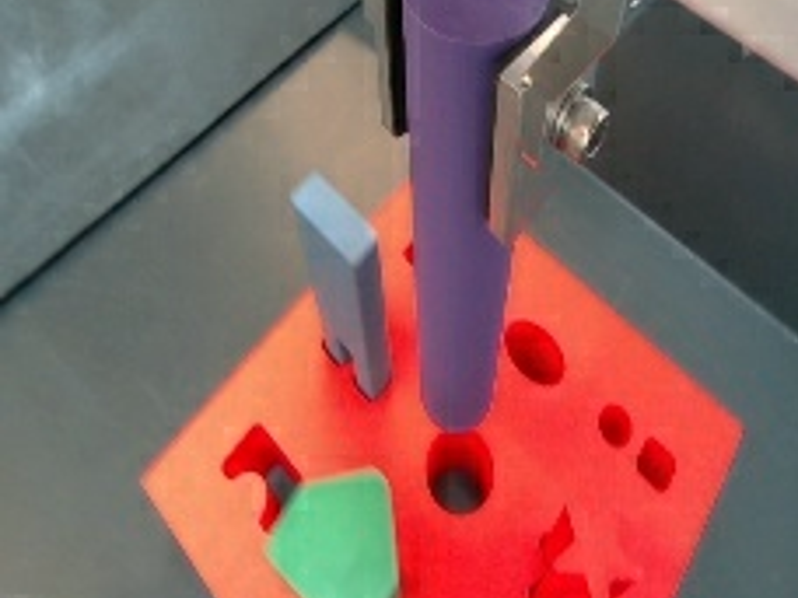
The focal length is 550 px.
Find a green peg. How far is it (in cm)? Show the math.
Location: (341, 564)
Endpoints: (274, 568), (397, 568)
Span in the image = 397 - 274 = 123 px
Physical span: about 3.8 cm
Distance from the camera = focal length * physical span / span in the image = 550 * 3.8 / 123 = 17.0 cm
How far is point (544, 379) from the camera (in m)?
0.348
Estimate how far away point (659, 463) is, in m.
0.303
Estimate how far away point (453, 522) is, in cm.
27.5
